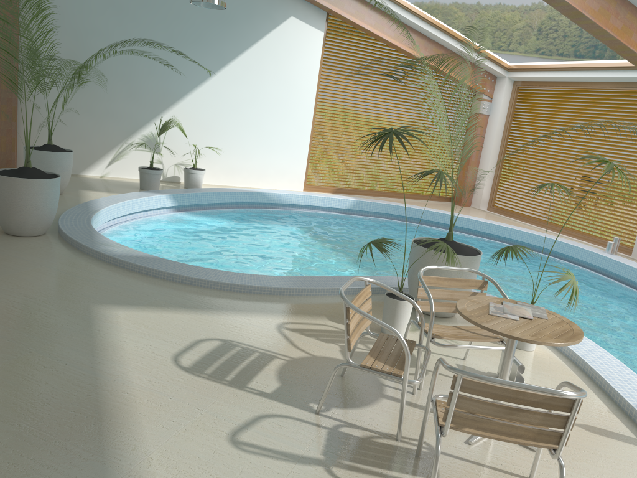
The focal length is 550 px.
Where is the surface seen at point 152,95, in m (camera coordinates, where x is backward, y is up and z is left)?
(-10.11, 2.63, 3.04)

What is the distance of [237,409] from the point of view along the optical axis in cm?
314

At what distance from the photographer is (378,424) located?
320cm

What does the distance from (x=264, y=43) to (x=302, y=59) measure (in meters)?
0.84

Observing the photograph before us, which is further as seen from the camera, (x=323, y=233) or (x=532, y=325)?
(x=323, y=233)

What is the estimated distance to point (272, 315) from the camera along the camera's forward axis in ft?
15.2

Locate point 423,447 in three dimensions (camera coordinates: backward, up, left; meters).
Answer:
(-3.03, -1.14, -0.58)

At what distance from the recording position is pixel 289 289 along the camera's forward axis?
5.16 meters

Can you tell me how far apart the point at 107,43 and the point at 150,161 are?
7.23 feet

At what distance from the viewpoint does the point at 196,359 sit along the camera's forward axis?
3.67 meters

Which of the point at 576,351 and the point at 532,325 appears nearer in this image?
the point at 532,325

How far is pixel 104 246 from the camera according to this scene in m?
5.61

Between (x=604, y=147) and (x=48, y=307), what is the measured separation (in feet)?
33.4

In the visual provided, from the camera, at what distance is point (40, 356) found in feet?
11.2

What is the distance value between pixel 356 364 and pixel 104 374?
1516 millimetres

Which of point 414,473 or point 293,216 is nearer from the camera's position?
point 414,473

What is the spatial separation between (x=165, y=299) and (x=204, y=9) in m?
7.23

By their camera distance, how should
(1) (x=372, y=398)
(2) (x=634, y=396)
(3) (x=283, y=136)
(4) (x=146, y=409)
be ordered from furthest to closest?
(3) (x=283, y=136)
(2) (x=634, y=396)
(1) (x=372, y=398)
(4) (x=146, y=409)

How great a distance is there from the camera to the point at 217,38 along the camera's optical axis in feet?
33.8

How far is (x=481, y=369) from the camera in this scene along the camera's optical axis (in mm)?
4150

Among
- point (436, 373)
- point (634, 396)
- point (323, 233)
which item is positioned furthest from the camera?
point (323, 233)

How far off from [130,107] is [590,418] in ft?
29.4

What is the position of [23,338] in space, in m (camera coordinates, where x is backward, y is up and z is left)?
(-3.61, -0.65, 1.93)
